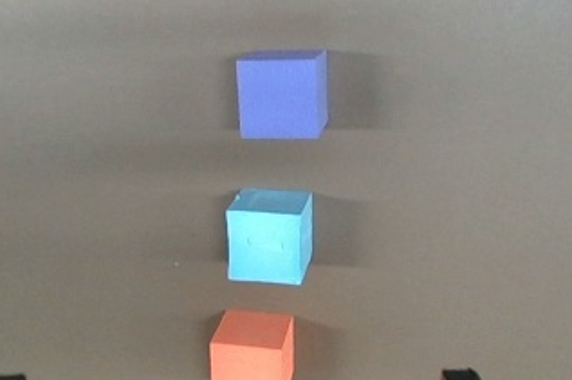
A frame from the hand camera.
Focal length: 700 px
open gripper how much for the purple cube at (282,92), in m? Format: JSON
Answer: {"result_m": 0.068}
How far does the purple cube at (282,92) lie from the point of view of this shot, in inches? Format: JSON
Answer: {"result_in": 20.6}
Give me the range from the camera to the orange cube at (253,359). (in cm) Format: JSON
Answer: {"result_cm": 58.7}
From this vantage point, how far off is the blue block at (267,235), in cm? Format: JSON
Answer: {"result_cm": 54.9}
